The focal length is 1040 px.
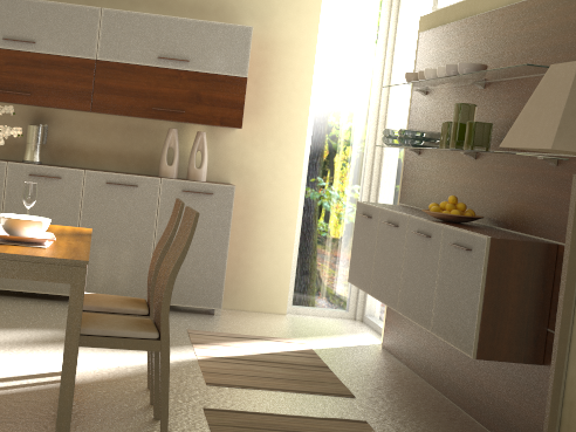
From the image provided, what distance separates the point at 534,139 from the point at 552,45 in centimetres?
133

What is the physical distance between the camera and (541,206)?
201 inches

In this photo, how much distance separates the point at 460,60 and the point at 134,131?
2845mm

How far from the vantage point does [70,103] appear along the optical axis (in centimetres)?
770

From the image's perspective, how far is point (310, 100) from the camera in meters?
8.47

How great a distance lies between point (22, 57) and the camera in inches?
300

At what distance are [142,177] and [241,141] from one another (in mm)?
920

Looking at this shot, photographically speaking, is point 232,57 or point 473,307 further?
point 232,57

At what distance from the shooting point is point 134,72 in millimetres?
7764

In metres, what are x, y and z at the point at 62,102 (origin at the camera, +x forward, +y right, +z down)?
(7.69, -1.69, -0.85)

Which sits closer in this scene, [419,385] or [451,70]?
[451,70]

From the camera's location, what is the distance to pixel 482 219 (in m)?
5.85

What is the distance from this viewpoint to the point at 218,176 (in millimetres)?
8287

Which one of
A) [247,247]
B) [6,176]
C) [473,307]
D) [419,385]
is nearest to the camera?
[473,307]

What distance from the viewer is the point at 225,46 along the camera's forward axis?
25.8 ft

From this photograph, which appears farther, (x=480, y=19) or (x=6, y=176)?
(x=6, y=176)

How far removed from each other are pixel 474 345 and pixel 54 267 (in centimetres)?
197

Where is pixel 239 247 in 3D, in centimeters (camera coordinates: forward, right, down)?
(836, -39, 25)

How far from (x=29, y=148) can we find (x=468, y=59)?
11.2 ft

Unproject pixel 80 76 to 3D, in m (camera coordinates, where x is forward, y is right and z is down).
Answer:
(7.70, -1.56, -1.05)

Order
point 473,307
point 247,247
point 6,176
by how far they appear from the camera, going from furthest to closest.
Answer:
point 247,247 → point 6,176 → point 473,307

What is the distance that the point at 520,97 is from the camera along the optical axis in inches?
216

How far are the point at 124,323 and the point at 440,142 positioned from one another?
92.0 inches
